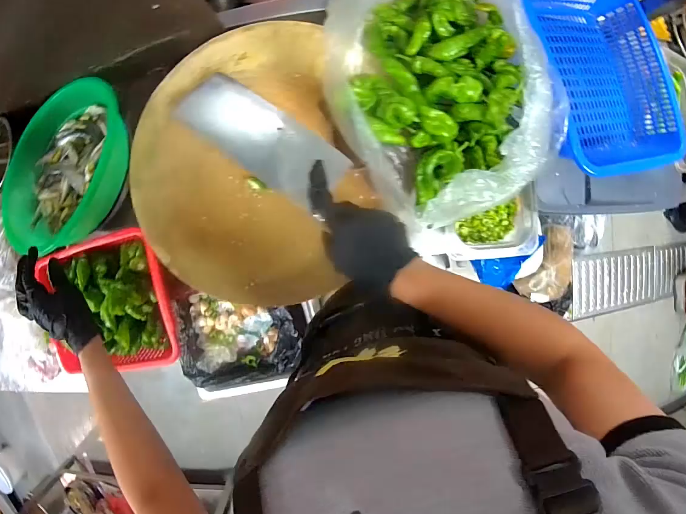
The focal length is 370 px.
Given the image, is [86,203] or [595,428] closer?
[595,428]

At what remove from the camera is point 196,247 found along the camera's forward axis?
52.1 centimetres

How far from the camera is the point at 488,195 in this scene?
1.395ft

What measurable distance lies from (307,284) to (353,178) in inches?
6.54

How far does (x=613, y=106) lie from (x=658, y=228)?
1.546 metres

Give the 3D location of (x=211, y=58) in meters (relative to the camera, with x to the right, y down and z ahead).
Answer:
(-0.210, -0.310, 0.495)

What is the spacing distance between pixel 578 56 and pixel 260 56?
594mm

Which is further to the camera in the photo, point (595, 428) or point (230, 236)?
point (230, 236)

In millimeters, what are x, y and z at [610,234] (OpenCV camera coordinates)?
(1310, -138, 1497)

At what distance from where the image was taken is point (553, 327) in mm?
313

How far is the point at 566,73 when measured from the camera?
1.815 ft

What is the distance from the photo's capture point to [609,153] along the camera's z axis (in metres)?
0.550

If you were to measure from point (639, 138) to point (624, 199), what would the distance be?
0.139m

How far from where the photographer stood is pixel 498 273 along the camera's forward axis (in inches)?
42.36

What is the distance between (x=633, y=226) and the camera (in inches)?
59.44

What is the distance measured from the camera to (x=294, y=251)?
0.534m

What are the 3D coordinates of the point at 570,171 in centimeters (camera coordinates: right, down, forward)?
(42.4, -17.2, 59.9)

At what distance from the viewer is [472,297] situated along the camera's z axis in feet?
1.175

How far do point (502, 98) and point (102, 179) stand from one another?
60.0 centimetres

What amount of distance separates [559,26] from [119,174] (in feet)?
2.816
